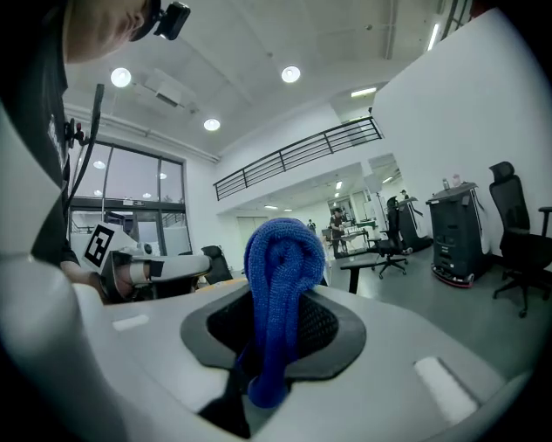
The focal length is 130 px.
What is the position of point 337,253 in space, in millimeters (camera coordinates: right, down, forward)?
(1732, 941, 3508)

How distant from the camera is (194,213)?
13.447 feet

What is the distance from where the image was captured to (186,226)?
399.8 cm

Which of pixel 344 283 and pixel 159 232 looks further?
pixel 159 232

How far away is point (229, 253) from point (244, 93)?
5768 millimetres

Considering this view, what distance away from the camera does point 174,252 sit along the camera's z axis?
11.406ft

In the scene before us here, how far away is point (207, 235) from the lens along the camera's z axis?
14.504 ft

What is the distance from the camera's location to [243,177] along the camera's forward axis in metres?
4.525

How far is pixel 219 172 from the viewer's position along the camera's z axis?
506.0 cm

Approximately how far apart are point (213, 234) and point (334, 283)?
14.035 ft

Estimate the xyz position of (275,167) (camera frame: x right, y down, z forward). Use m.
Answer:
(-0.029, -1.729, 4.040)

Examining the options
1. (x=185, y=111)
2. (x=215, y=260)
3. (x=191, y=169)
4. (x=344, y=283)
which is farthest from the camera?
(x=191, y=169)

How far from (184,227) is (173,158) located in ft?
8.246

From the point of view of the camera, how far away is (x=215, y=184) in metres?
5.047

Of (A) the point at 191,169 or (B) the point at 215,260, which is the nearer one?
(B) the point at 215,260

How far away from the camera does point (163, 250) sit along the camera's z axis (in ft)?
10.273

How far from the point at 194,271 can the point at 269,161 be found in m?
4.448
